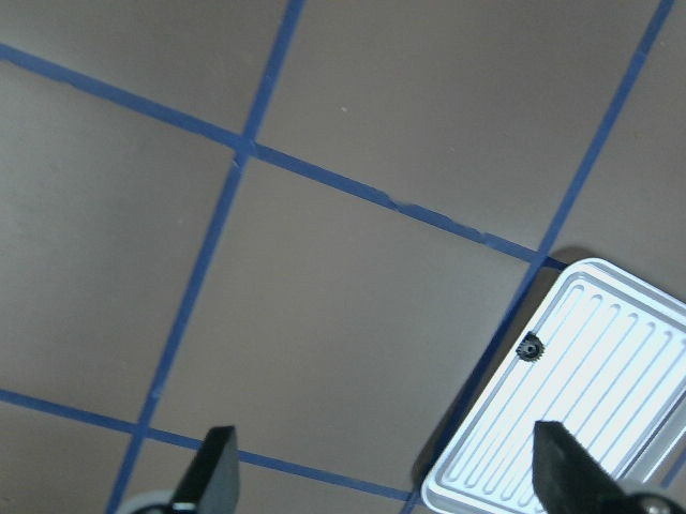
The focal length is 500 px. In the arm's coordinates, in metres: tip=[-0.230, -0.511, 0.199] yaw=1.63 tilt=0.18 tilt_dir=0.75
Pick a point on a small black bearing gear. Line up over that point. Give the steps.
Small black bearing gear: pixel (530, 350)
Going straight down, the gripper lands at: (329, 269)
Offset right in the image ≈ 0.156 m
Offset up in the image ≈ -0.073 m
Image right, in the arm's axes = (cos(yaw), sin(yaw)) = (cos(1.63), sin(1.63)) = (-0.059, 0.998)
Image up, in the arm's axes = (-sin(yaw), cos(yaw)) = (-0.998, -0.059)
Move = offset right × image right + offset up × image up = 0.156 × (-0.059, 0.998) + (-0.073) × (-0.998, -0.059) = (0.064, 0.160) m
New position = tip + move = (-0.230, -0.511) + (0.064, 0.160) = (-0.166, -0.351) m
Distance to move = √(0.064² + 0.160²) = 0.172 m
Already lined up (within 0.02 m)? 0.172 ≥ 0.02, so no
